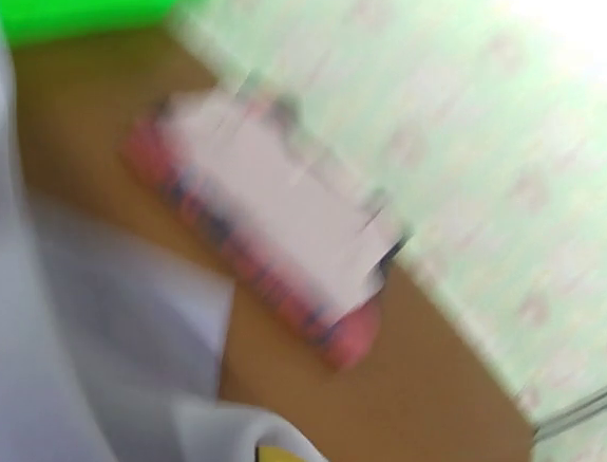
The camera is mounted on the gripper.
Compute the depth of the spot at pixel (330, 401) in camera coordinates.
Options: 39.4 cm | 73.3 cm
39.4 cm
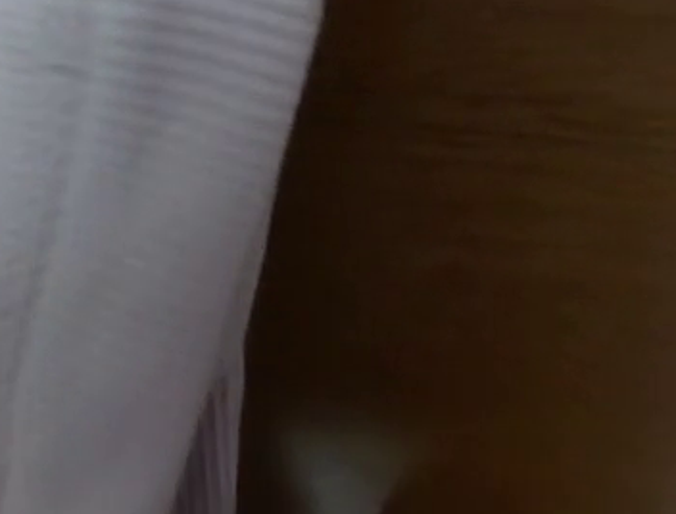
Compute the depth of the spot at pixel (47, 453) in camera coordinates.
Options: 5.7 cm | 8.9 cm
8.9 cm
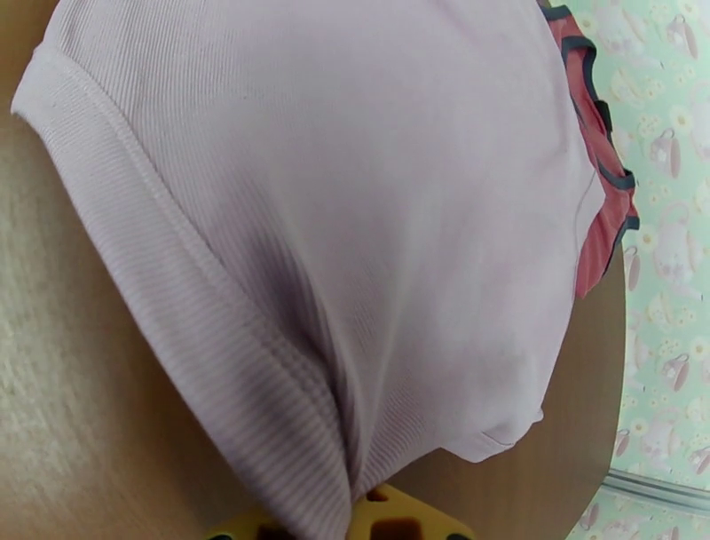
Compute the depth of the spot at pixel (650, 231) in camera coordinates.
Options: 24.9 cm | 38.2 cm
38.2 cm
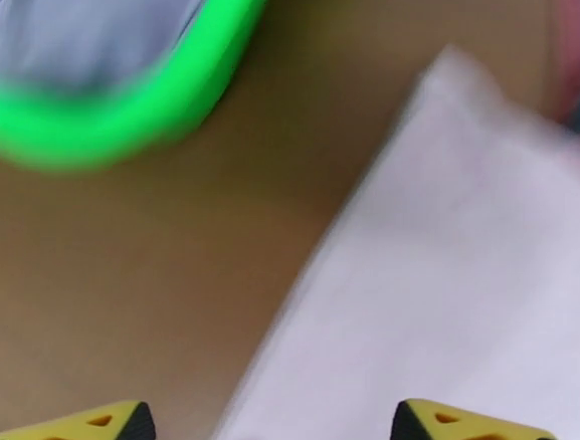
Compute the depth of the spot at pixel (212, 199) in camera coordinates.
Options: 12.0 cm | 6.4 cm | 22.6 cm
22.6 cm
